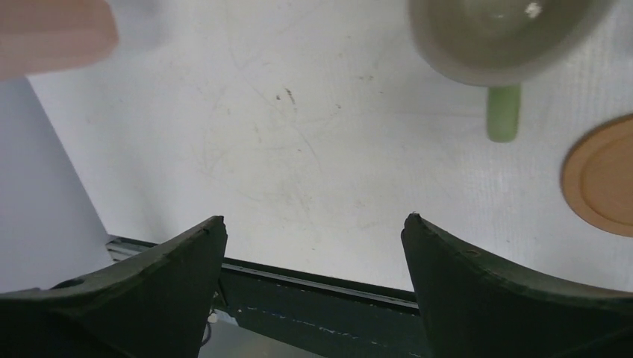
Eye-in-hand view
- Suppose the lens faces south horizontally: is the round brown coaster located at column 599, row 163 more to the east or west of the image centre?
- west
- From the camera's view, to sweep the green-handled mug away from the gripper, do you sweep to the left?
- no
